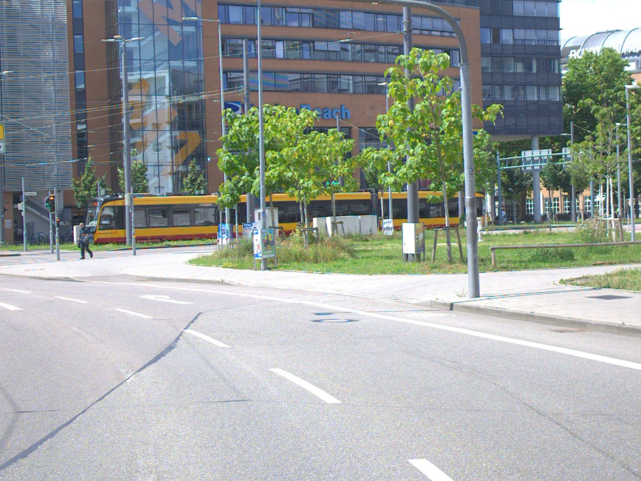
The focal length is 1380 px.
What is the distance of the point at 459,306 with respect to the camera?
2457 cm

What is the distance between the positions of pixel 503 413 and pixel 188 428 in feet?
8.59

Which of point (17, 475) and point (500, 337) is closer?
point (17, 475)

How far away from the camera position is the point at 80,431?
418 inches

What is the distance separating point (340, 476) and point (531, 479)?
1154 millimetres

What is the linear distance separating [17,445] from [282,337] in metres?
9.65

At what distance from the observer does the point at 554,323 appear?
20948 millimetres

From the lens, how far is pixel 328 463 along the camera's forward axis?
8.93 meters

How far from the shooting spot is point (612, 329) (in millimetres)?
19101

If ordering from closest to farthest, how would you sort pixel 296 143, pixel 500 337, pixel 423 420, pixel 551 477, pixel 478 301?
1. pixel 551 477
2. pixel 423 420
3. pixel 500 337
4. pixel 478 301
5. pixel 296 143

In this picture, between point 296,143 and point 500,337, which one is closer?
point 500,337

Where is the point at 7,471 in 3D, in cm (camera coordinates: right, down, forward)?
(-202, 147, 886)

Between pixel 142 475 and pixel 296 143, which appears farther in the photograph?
pixel 296 143

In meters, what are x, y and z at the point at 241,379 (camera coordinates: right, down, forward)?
(-0.80, 1.40, 14.07)

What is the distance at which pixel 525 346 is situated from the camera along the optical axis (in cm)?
1746

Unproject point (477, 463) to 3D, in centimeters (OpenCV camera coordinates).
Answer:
(101, 143, 888)

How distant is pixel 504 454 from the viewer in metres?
9.22

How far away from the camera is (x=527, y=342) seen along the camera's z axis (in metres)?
18.1

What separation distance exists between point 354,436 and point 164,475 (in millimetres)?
1847

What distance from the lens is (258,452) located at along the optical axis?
9437 millimetres

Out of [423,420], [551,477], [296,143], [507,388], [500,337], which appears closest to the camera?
[551,477]

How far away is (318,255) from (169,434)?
111 ft

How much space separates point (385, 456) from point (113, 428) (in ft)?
8.49
